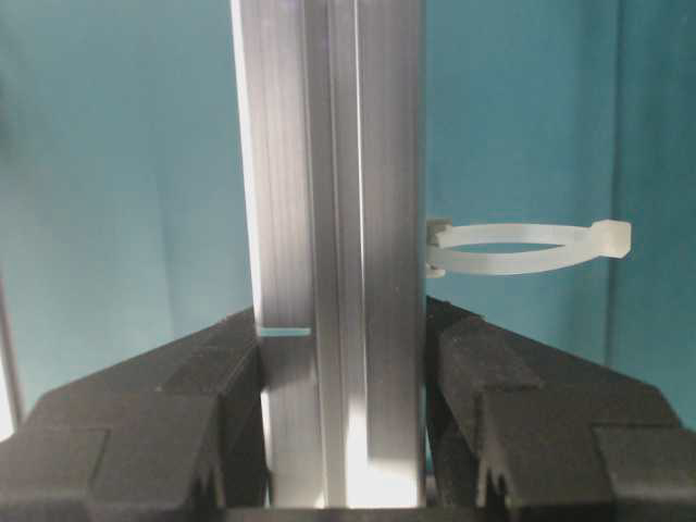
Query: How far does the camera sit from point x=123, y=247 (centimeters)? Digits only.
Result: 53.8
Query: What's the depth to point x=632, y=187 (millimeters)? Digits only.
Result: 492
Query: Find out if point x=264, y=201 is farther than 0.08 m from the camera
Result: yes
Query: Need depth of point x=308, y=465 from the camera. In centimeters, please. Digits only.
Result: 12.3
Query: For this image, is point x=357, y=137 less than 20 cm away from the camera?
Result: yes
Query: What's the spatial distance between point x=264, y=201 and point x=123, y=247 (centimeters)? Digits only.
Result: 45.3
